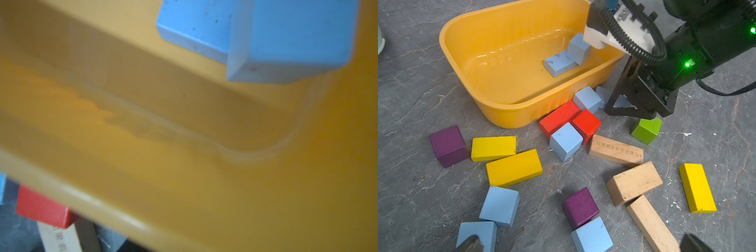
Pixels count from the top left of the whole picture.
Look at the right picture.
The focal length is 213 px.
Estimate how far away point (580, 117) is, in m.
0.29
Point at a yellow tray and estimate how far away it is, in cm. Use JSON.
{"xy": [476, 58], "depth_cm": 32.8}
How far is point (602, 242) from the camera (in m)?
0.21
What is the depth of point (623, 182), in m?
0.25
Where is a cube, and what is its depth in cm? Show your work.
Pixel: (591, 239)
Opposite edges: (576, 248), (607, 232)
Apparent size = sqrt((607 - 576)^2 + (248 - 232)^2) = 35 px
Actual size: about 3.5 cm
Distance from the camera = focal length * actual size / apparent size = 213 * 3.5 / 35 = 21.3 cm
